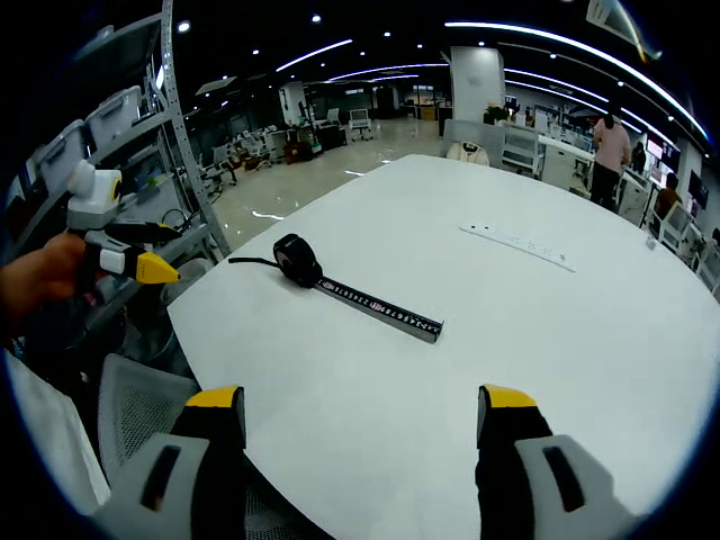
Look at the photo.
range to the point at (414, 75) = 4628 mm
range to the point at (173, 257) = 752 mm
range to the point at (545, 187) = 701 mm
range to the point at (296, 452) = 212 mm
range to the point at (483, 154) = 1259 mm
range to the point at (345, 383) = 280 mm
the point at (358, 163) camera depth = 3537 mm
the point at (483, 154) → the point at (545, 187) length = 709 mm
